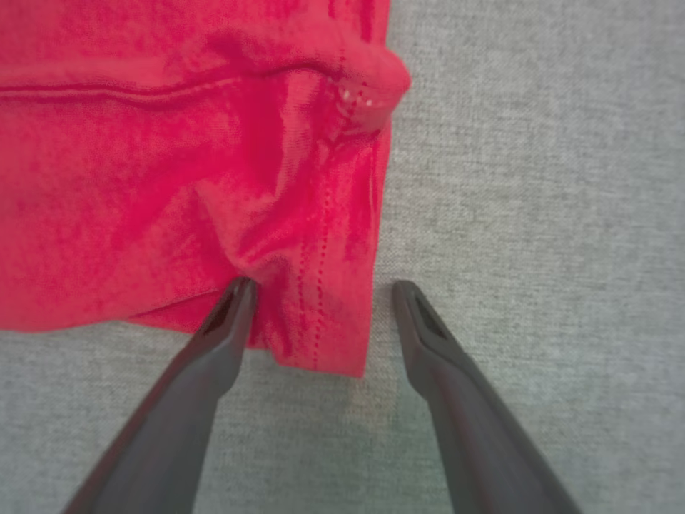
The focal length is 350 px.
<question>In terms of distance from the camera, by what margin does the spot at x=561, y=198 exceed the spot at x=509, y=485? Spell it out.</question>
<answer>five centimetres</answer>
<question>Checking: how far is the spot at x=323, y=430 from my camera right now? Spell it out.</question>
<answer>ten centimetres</answer>
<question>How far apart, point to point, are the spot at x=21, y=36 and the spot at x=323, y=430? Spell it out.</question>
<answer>fourteen centimetres</answer>
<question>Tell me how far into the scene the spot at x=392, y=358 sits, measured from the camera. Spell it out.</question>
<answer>ten centimetres</answer>
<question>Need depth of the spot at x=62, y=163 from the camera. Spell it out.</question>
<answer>nine centimetres</answer>
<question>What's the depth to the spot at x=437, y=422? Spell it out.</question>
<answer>eight centimetres</answer>
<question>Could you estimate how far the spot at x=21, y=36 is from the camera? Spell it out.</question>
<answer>nine centimetres</answer>
